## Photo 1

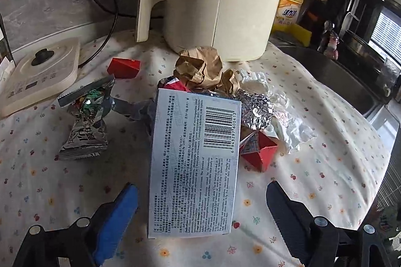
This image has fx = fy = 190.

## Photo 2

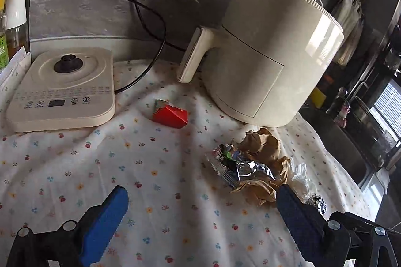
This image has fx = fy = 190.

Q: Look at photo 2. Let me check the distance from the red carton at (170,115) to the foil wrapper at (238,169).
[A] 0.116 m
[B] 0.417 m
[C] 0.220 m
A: [A]
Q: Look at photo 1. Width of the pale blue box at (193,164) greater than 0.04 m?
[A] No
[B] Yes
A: [B]
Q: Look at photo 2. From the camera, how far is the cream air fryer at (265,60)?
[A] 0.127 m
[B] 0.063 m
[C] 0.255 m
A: [C]
